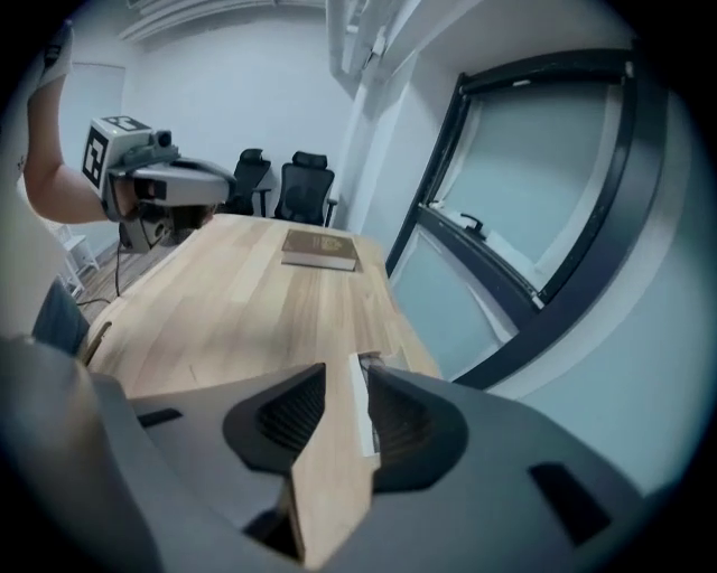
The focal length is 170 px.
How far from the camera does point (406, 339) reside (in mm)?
375

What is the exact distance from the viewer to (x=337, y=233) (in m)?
0.735

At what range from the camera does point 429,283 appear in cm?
88.1

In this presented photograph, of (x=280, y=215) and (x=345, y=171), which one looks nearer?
(x=345, y=171)

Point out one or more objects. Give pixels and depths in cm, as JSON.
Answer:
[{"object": "case", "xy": [361, 410], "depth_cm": 23.1}, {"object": "bench", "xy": [225, 312], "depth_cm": 30.1}]

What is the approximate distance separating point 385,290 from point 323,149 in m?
1.786

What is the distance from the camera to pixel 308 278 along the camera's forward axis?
0.455 m

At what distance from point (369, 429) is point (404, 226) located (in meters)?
1.080

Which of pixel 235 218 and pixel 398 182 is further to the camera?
pixel 398 182

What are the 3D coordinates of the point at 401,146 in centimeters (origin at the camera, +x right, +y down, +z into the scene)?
(26.7, -76.3, 74.4)

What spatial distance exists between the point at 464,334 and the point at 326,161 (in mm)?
1815

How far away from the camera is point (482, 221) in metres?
0.587

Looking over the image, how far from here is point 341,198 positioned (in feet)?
5.169

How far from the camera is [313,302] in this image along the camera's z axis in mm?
391

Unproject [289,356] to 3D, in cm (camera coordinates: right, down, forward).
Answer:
(-11.2, 12.5, 27.7)

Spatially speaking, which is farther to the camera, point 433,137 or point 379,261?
point 433,137

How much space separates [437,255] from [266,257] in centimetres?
80.1

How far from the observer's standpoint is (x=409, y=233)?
1072mm
